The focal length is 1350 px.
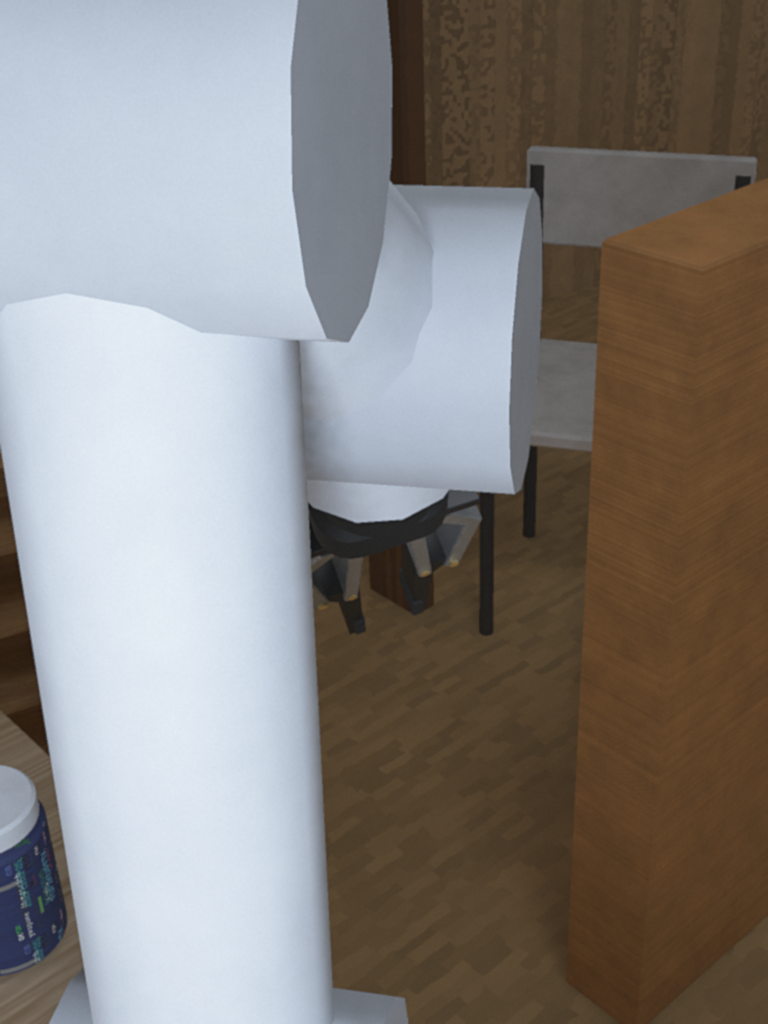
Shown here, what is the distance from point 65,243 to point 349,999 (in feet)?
0.99

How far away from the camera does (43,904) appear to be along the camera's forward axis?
0.74 meters

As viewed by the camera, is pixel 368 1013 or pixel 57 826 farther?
pixel 57 826

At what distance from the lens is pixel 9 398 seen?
1.093ft

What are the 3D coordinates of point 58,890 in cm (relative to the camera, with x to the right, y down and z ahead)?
(-18.3, 21.3, 75.9)

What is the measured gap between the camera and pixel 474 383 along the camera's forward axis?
424 mm

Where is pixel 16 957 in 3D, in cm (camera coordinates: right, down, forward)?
(-20.2, 24.5, 74.1)

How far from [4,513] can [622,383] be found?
1.03m

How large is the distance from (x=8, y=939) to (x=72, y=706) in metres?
0.43

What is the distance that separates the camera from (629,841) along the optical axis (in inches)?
66.17

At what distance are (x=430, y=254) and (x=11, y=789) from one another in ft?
1.45

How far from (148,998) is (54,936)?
38.1cm

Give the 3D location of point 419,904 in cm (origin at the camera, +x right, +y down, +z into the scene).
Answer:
(5.4, 59.5, 204.5)

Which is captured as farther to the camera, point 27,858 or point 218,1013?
point 27,858

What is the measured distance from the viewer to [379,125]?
1.153ft

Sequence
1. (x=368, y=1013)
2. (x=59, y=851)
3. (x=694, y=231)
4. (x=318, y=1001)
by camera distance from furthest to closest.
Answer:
(x=694, y=231), (x=59, y=851), (x=368, y=1013), (x=318, y=1001)

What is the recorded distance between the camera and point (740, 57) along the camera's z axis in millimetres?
4110

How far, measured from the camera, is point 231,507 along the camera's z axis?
33.9 cm

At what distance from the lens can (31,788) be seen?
0.73 m

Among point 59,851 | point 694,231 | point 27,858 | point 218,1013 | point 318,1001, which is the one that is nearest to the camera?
point 218,1013

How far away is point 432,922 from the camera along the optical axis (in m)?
2.01

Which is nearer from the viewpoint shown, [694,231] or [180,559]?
[180,559]
